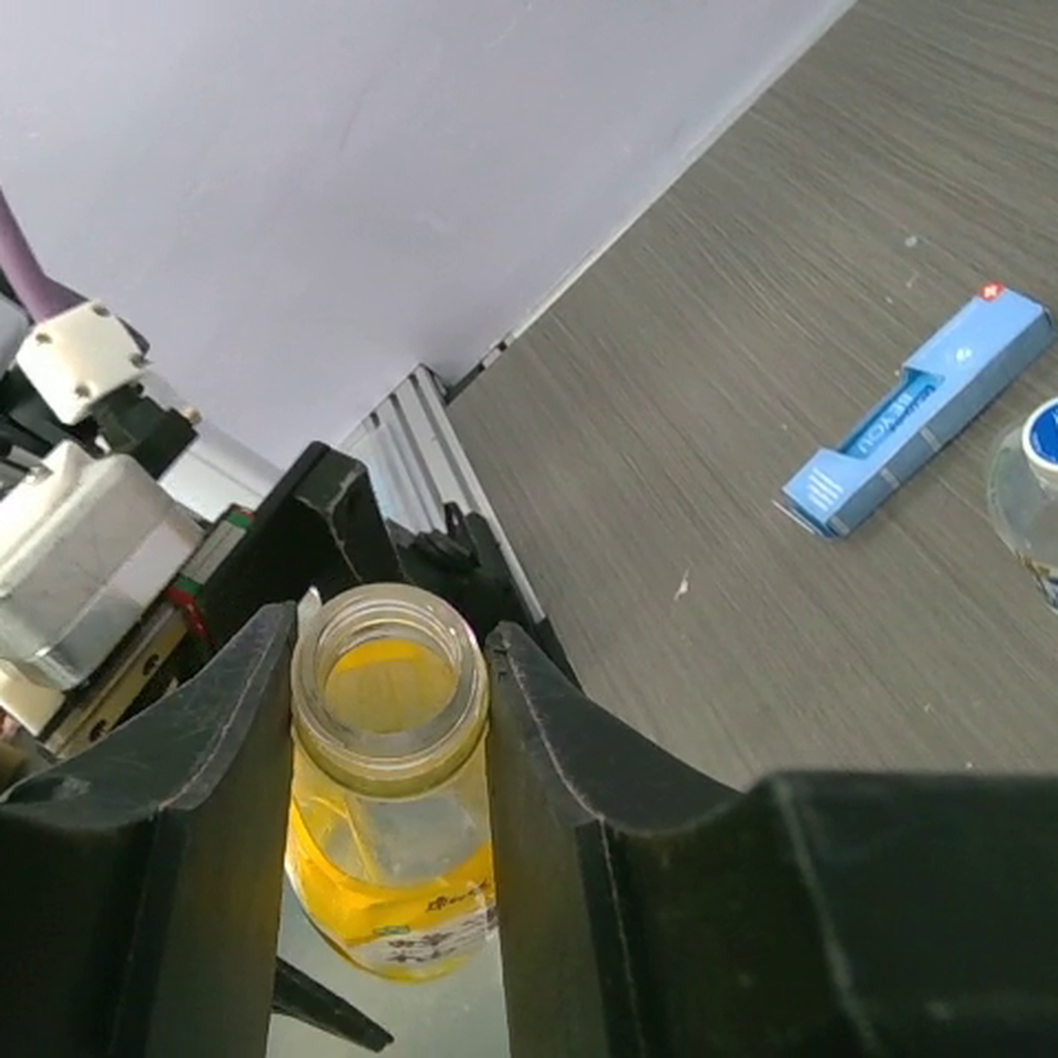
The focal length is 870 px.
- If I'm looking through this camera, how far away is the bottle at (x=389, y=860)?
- approx. 16.5 cm
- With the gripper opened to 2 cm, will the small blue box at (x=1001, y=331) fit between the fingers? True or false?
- false
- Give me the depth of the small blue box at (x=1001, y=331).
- approx. 46.7 cm
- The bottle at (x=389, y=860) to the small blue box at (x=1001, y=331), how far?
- approx. 47.8 cm
